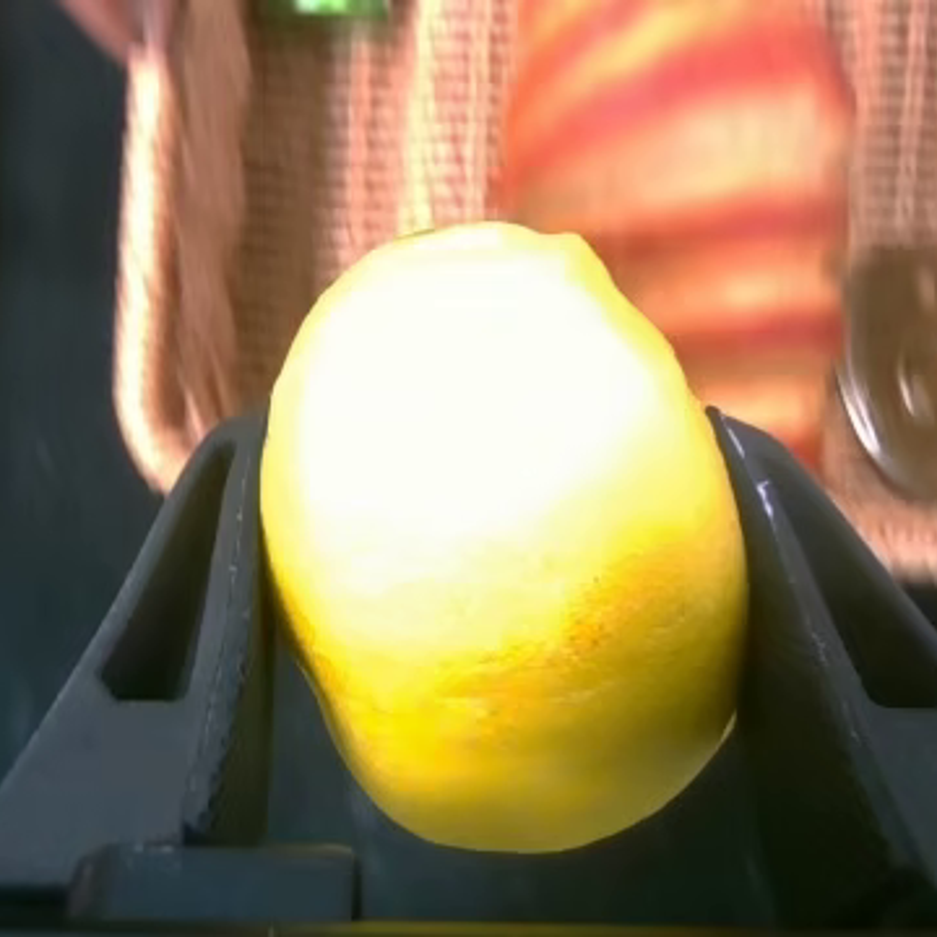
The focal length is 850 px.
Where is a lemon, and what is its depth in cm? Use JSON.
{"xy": [506, 558], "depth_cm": 9.5}
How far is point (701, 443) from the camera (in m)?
0.106
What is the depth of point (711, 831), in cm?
24.5
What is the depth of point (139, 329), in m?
0.160
